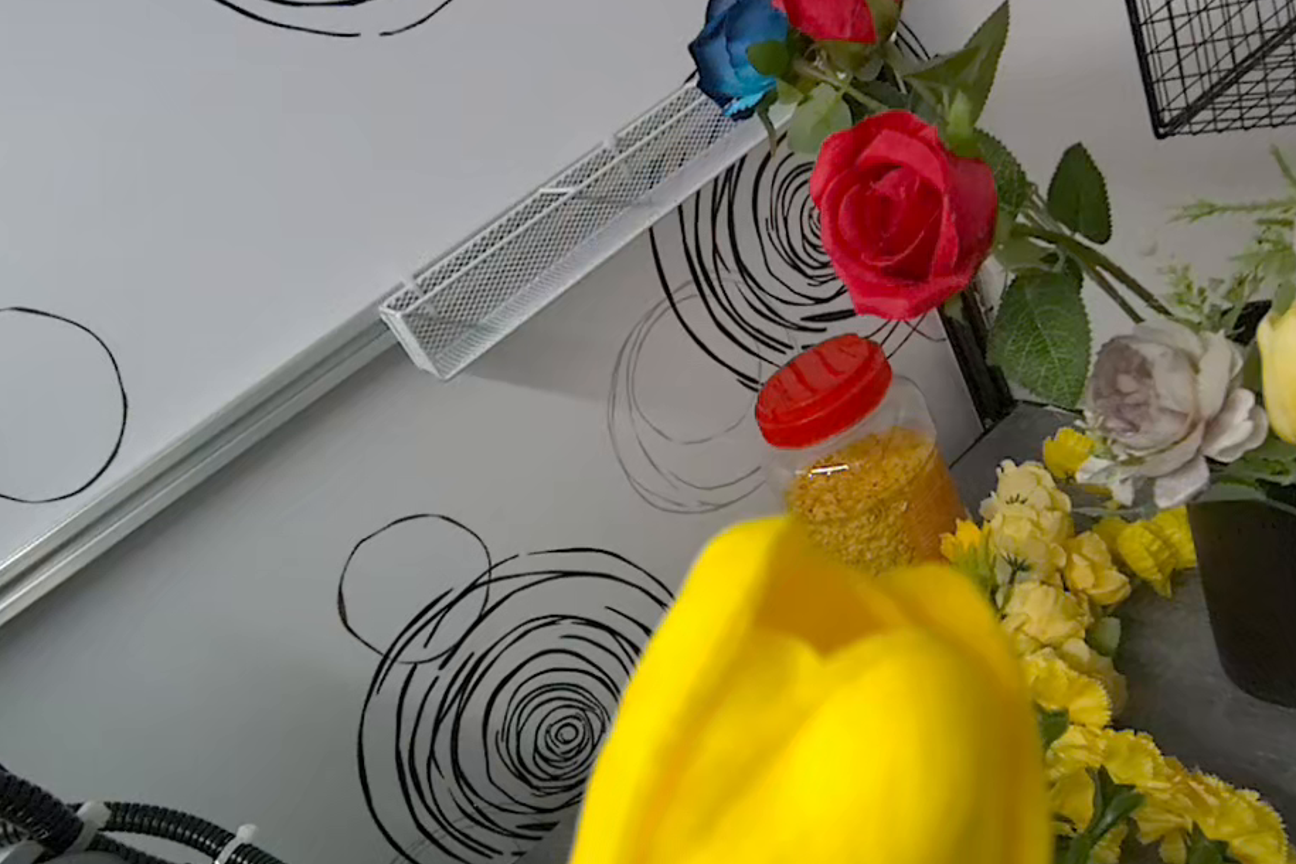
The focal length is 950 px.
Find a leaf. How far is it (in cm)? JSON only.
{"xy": [1038, 347], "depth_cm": 33.4}
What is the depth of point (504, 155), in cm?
73.6
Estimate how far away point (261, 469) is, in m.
0.702
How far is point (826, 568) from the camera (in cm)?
7.8
